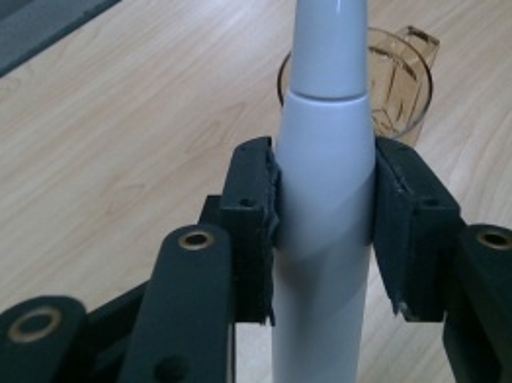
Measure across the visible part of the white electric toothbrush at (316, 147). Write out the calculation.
Actual size ≈ 2.1 cm
Opposite edges: (276, 147), (374, 149)
Size in the image = sqrt((374 - 276)^2 + (149 - 147)^2) = 98 px
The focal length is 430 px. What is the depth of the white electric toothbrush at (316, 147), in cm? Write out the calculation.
Distance from the camera = focal length * actual size / size in the image = 430 * 2.1 / 98 = 9.2 cm
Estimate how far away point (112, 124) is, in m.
0.34
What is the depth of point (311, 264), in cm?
9.3
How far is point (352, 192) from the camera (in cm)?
8.9
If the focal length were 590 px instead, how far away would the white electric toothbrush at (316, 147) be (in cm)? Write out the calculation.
Distance from the camera = focal length * actual size / size in the image = 590 * 2.1 / 98 = 12.6 cm
